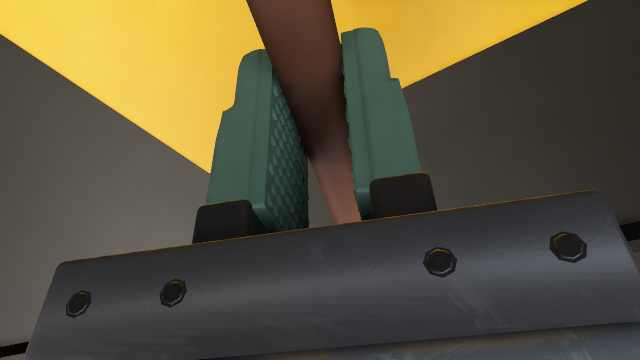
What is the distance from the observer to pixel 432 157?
284mm

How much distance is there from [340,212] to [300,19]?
0.08m

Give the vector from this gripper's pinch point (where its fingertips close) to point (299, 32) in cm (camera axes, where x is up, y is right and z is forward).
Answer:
(0.5, -0.5, -3.5)

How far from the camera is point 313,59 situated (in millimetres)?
100

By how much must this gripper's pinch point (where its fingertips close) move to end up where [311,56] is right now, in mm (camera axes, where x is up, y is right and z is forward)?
(2, -3, -29)

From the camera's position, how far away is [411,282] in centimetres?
6.1

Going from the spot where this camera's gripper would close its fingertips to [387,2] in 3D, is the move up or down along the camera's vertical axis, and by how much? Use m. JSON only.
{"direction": "up", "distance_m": 0.040}

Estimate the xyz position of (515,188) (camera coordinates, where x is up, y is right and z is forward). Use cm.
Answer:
(-0.6, 14.9, 31.8)

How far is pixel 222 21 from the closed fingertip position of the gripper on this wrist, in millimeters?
64

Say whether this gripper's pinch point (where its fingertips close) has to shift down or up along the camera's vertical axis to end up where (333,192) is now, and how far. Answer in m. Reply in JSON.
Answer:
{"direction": "down", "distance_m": 0.032}

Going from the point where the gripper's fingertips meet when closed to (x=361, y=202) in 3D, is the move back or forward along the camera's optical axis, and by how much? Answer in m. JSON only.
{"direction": "back", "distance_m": 0.044}

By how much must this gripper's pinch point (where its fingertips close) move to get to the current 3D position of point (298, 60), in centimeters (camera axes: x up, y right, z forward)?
(0.1, -0.6, -2.9)

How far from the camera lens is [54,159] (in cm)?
27.3

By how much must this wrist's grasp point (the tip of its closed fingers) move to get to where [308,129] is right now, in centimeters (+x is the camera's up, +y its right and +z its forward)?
(-1.3, -0.4, -0.8)

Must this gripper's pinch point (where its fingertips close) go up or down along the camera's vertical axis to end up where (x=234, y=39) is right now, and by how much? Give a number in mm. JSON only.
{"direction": "up", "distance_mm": 30}

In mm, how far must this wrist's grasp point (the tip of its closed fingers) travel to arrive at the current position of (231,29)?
63

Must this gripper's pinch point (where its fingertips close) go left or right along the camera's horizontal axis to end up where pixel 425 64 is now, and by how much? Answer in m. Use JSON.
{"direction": "right", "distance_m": 0.046}

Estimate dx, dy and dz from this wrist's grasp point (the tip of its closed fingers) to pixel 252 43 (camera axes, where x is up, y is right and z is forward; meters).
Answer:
(0.029, -0.029, 0.045)
